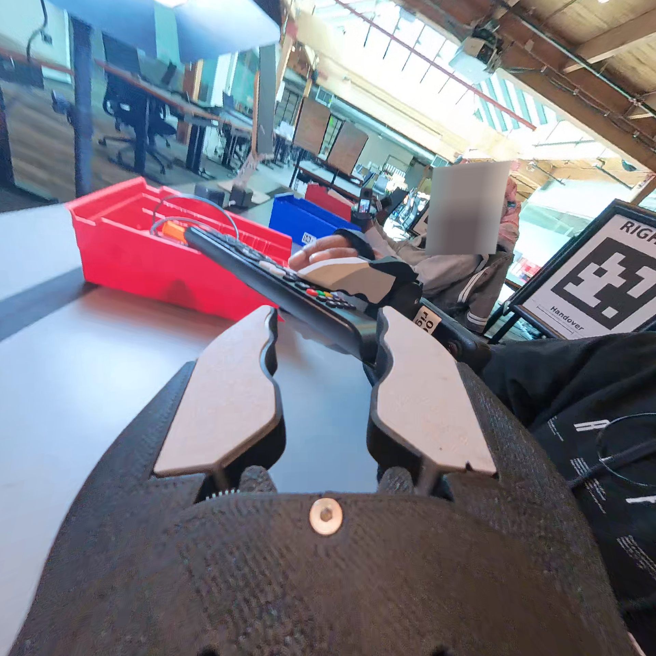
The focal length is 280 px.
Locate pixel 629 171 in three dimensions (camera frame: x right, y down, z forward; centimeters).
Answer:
(502.0, -259.9, 457.7)

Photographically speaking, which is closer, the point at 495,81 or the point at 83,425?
the point at 83,425

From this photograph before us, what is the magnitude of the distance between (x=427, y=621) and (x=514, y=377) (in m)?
0.463

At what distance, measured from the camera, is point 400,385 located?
0.083 m

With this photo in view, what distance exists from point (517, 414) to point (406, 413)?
0.450 metres

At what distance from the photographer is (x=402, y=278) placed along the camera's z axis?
238 millimetres

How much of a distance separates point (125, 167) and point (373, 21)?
16.463 ft

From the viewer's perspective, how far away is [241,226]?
0.545m

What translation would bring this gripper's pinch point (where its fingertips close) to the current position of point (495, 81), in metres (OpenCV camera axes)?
(2.790, -4.095, 4.438)

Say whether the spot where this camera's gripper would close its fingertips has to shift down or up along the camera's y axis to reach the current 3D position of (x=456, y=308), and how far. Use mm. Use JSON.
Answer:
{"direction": "up", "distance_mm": 66}

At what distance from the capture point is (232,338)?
10.1 centimetres

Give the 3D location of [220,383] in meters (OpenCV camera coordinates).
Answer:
(-0.032, 0.017, 0.083)

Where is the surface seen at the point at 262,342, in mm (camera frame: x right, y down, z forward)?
(-24, 5, 100)

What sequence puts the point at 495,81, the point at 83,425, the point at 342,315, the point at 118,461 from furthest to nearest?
the point at 495,81 → the point at 83,425 → the point at 342,315 → the point at 118,461

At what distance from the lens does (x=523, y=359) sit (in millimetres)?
414

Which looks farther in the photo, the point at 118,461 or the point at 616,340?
the point at 616,340

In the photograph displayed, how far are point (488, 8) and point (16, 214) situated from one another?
5.617m

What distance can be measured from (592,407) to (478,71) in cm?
505.7

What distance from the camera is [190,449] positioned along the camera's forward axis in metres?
0.065

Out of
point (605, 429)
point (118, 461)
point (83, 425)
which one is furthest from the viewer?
point (605, 429)

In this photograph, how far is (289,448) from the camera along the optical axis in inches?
12.30

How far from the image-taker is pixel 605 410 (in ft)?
1.074

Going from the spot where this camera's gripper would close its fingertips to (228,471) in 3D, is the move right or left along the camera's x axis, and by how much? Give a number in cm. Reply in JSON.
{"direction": "left", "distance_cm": 2.3}

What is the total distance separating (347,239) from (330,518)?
0.213 metres

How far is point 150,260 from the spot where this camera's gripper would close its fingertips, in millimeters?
330

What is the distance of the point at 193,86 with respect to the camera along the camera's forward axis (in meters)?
4.254

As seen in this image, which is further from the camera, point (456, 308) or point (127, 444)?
point (456, 308)
